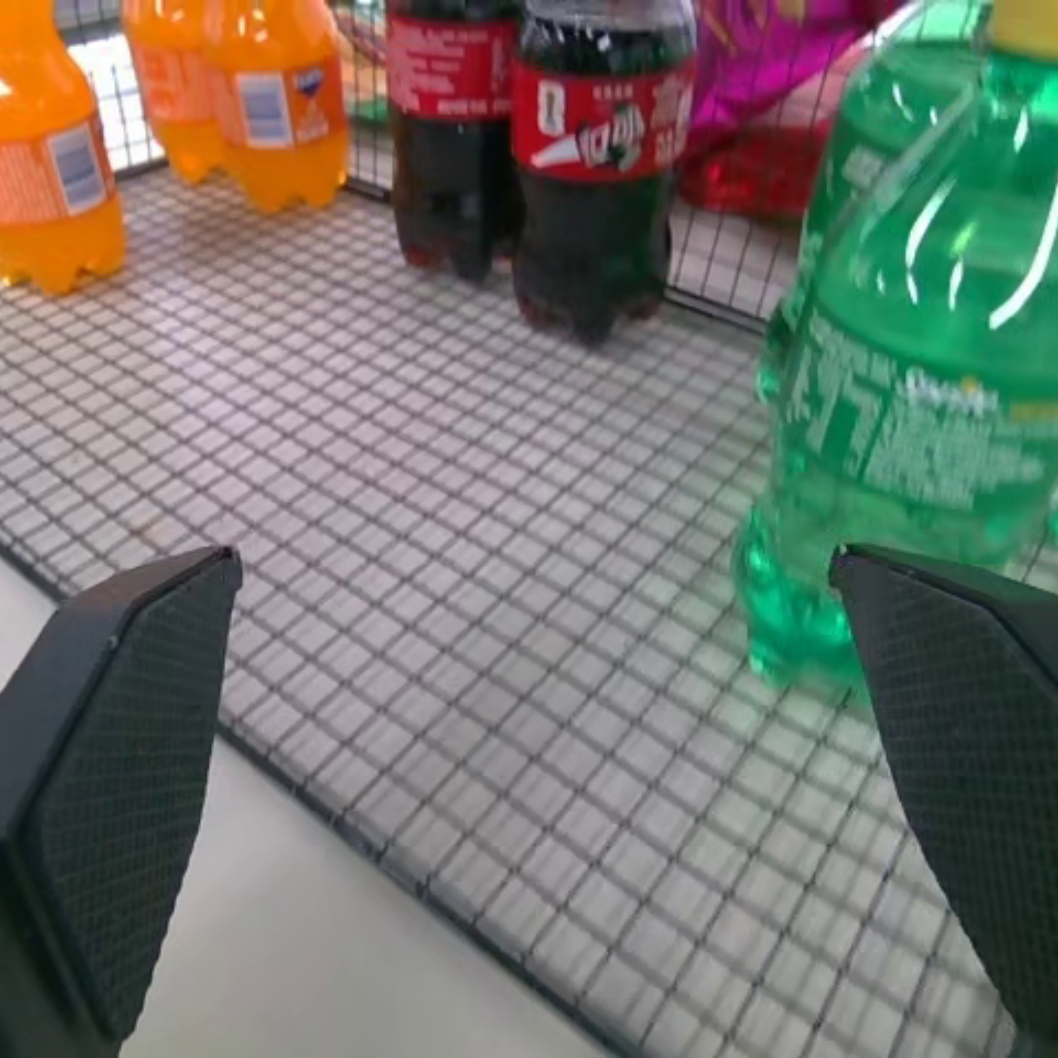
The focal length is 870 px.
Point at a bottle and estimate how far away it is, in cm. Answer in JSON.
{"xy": [605, 71], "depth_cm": 27.1}
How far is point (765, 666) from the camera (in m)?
0.224
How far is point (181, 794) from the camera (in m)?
0.081
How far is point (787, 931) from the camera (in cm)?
18.0
